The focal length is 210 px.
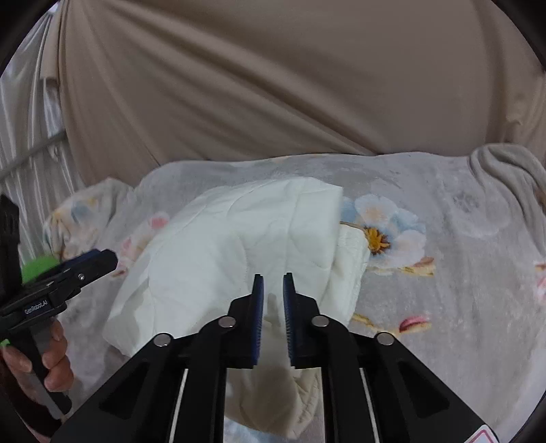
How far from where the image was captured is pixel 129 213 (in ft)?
1.744

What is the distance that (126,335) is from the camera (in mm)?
157

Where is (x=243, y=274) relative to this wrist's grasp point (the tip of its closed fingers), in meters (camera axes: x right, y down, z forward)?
(-0.028, 0.004, 0.053)

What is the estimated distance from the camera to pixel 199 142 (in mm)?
516

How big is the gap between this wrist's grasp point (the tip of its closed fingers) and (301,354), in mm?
64

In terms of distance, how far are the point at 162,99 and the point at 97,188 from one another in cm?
44.5

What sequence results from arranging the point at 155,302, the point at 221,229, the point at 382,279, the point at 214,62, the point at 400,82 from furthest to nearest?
the point at 214,62 → the point at 400,82 → the point at 382,279 → the point at 221,229 → the point at 155,302

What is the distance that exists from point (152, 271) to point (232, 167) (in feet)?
1.368

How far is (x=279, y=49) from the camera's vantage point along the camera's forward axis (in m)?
0.298

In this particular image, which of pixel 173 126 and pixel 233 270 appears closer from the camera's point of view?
pixel 233 270

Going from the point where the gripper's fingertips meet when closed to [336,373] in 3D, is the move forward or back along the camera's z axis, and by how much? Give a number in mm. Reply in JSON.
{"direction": "back", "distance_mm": 79}

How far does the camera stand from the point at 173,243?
217 mm

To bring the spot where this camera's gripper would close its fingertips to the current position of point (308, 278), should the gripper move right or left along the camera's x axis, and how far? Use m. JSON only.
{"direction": "right", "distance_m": 0.028}

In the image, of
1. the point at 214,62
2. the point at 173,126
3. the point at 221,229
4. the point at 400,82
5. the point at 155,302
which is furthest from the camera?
the point at 173,126

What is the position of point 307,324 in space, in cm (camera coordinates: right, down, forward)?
(1.4, 4.0, 8.0)

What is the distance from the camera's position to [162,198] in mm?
522

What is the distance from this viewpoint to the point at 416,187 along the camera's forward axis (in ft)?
1.168

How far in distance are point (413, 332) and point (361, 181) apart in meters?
0.303

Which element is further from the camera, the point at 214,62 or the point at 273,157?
the point at 273,157

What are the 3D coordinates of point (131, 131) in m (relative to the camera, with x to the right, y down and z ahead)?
(-0.453, -0.310, 0.511)

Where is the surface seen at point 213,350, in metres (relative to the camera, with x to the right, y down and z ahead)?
(-0.020, 0.041, 0.061)

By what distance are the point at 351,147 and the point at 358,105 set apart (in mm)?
107

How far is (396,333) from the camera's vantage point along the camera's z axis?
198 millimetres

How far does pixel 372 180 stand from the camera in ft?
1.287

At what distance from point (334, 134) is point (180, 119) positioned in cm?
39.1

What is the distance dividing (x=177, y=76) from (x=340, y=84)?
36.7 centimetres
